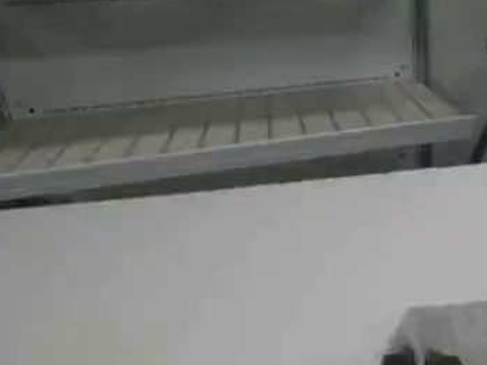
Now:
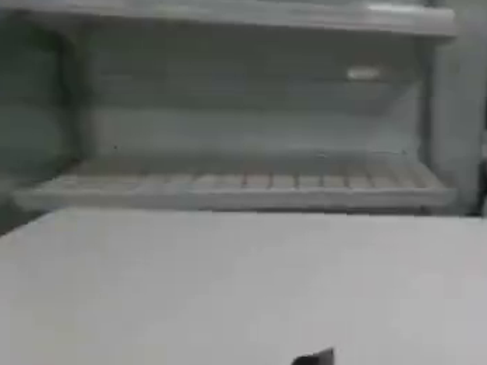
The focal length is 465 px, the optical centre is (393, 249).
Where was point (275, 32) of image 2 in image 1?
out of view
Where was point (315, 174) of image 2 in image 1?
[292, 116]
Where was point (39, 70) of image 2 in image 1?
out of view
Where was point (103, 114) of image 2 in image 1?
[6, 68]
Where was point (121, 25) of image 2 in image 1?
out of view
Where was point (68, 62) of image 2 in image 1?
out of view
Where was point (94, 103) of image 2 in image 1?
out of view
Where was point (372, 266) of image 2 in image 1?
[411, 270]
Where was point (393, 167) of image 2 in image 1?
[388, 95]
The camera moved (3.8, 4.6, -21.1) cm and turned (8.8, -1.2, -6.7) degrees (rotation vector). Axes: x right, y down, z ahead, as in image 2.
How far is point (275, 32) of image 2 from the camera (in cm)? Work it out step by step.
Match in image 1: out of view, so can't triangulate
Depth by eye ≈ 120.9 cm
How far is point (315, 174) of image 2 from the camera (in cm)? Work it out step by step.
Match in image 1: (292, 116)
Lens distortion: small
Corrected for the turn = (292, 116) rotated by (-8.8, 1.2, 6.7) degrees = (317, 181)
Disparity in y = 181 - 174 = 7 px, too small to triangulate
Depth by eye ≈ 113.9 cm
